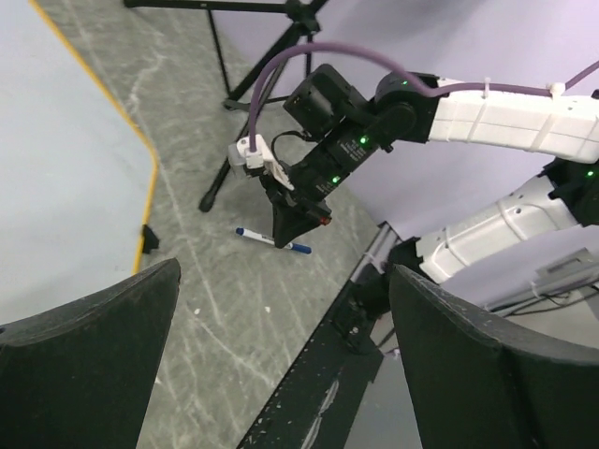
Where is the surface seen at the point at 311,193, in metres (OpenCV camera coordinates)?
(0.016, -0.043, 0.464)

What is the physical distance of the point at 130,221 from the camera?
0.38 meters

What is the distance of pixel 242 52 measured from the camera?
86.4 cm

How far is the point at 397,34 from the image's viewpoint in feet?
2.34

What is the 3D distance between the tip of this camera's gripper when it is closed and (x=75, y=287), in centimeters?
22.7

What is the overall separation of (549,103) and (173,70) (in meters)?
0.56

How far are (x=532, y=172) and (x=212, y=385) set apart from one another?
69.8 cm

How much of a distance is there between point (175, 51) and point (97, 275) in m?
0.51

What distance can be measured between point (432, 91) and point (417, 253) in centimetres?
26.0

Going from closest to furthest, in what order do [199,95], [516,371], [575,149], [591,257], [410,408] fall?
[516,371] < [575,149] < [410,408] < [199,95] < [591,257]

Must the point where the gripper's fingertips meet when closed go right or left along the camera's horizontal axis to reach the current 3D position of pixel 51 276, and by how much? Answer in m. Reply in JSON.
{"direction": "left", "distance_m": 0.179}

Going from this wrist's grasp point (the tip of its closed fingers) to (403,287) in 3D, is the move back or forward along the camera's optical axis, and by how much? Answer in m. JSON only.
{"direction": "back", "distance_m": 0.020}

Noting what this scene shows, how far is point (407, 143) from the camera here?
2.589ft

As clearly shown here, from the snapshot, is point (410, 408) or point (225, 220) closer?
point (225, 220)

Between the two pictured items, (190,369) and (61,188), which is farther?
(190,369)

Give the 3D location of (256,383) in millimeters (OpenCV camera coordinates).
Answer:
(-49, 185, 430)

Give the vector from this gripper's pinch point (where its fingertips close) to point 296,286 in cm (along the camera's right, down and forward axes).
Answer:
(0.3, 7.4, 41.3)

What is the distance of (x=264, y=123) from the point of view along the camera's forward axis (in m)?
0.74

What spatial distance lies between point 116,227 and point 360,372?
0.40m

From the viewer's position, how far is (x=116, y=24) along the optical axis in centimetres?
59.2

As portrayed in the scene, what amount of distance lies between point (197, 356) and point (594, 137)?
479 millimetres

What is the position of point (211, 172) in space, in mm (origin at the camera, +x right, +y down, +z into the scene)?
(-134, -84, 564)

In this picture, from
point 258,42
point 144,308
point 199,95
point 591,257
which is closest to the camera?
point 144,308

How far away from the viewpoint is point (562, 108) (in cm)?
37.1

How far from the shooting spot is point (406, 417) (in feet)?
1.87

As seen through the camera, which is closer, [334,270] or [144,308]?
[144,308]

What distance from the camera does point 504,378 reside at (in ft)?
0.22
